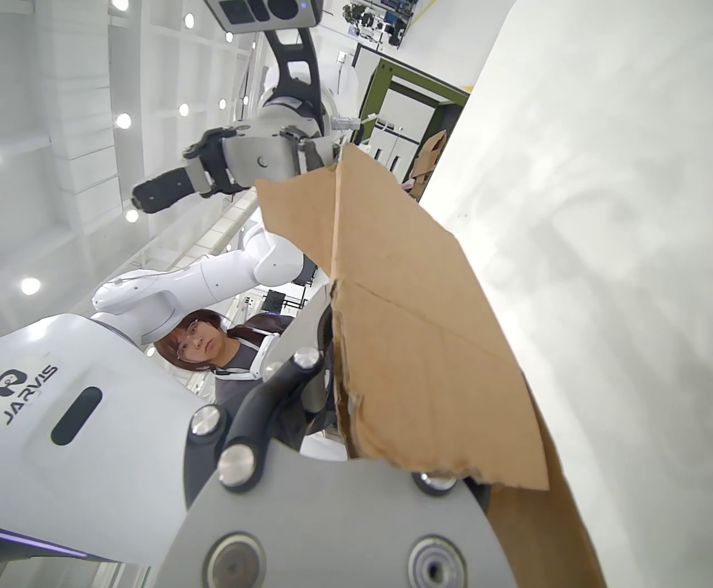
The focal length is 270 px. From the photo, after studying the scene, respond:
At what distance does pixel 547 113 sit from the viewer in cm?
29.5

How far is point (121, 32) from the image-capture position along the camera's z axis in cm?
336.0

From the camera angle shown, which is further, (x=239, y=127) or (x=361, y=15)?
(x=361, y=15)

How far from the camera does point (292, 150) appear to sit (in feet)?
0.616

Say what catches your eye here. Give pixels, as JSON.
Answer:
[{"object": "cardboard panel", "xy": [423, 356]}]

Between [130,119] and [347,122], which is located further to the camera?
[130,119]

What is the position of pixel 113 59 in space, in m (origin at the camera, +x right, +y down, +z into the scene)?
(-3.372, -3.282, 3.526)

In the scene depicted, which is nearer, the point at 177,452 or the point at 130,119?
the point at 177,452

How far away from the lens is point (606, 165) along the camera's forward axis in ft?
0.702

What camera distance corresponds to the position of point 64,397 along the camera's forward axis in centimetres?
28.0

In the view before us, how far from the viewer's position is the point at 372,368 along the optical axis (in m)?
0.072

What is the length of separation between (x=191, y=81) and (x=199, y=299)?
622.9 centimetres

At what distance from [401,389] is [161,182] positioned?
0.644 feet

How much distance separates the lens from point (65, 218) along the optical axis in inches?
143.85

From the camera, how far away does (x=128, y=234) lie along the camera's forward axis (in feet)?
15.102

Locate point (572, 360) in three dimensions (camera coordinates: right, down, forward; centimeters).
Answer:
(19.1, 6.5, 21.0)

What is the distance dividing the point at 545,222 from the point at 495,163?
155 mm

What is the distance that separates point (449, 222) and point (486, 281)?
167mm
